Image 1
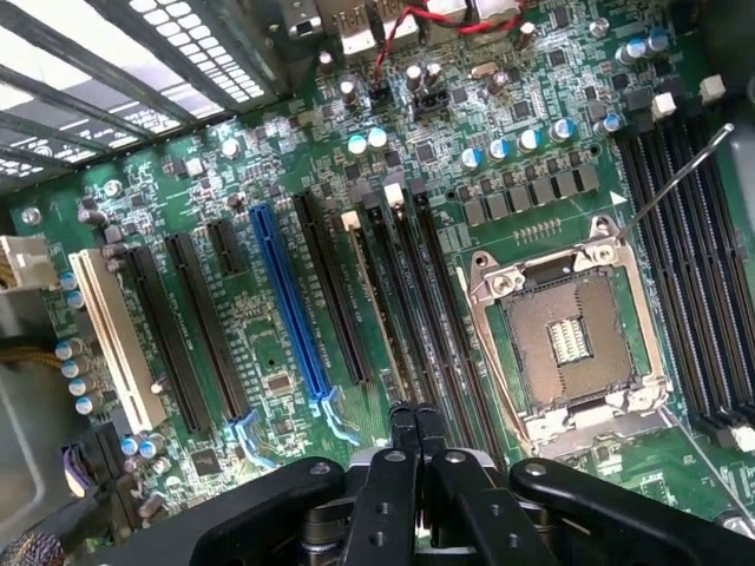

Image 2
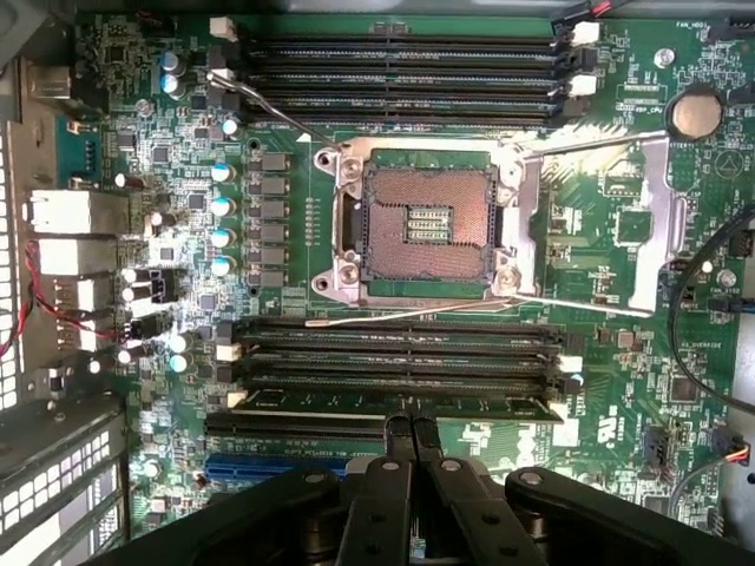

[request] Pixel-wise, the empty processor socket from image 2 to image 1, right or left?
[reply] right
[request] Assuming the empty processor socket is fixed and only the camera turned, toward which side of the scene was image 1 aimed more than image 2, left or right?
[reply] left
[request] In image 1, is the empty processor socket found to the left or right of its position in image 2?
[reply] right
